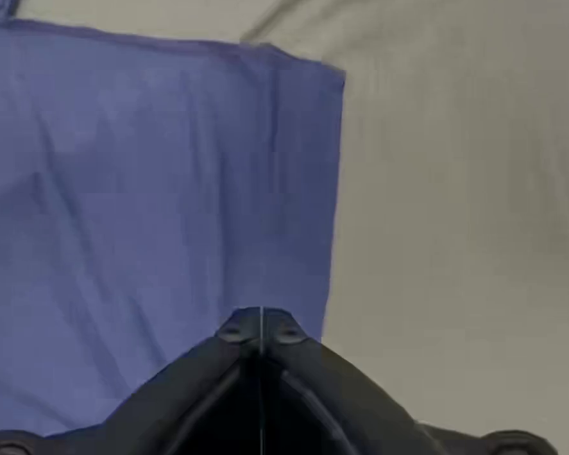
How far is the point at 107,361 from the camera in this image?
0.225 meters

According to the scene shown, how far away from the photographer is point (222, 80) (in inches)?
11.29

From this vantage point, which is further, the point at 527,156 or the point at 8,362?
the point at 527,156

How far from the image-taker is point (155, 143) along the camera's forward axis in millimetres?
266

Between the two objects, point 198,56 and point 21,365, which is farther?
point 198,56

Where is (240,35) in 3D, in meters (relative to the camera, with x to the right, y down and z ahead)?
(-0.040, -0.179, 0.307)

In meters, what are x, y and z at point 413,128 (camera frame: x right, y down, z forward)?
(0.116, -0.084, 0.303)

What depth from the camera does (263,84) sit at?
0.961ft

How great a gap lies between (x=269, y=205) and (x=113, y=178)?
0.120 meters

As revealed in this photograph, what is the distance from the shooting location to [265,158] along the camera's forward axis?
277 millimetres

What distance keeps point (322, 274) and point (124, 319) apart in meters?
0.142

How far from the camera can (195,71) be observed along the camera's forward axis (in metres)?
0.285

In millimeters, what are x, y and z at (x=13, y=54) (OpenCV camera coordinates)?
(-273, -160, 267)

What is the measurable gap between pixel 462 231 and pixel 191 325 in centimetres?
22.1

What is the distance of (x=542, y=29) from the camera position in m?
0.382

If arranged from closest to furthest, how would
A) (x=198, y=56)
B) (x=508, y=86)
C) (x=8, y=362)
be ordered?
(x=8, y=362)
(x=198, y=56)
(x=508, y=86)

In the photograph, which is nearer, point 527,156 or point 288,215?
point 288,215

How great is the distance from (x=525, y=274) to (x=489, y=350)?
0.247ft

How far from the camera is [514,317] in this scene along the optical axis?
268 millimetres

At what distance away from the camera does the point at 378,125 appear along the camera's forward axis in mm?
300

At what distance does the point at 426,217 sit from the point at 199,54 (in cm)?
24.0

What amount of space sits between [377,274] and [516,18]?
41.2 centimetres

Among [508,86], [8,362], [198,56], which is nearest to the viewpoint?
[8,362]
